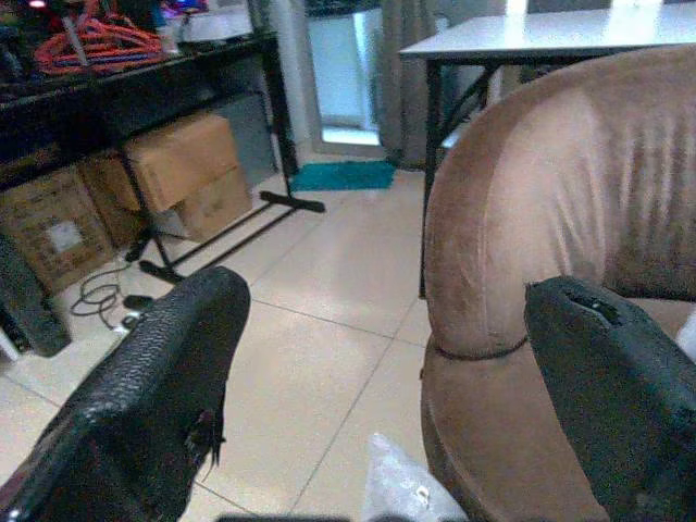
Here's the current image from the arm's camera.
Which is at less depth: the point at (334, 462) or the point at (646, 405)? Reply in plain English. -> Pretty sure it's the point at (646, 405).
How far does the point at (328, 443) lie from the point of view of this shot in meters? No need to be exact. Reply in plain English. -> Roughly 0.98 meters from the viewpoint.
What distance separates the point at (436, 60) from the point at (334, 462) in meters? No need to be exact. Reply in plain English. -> I get 0.89 meters.
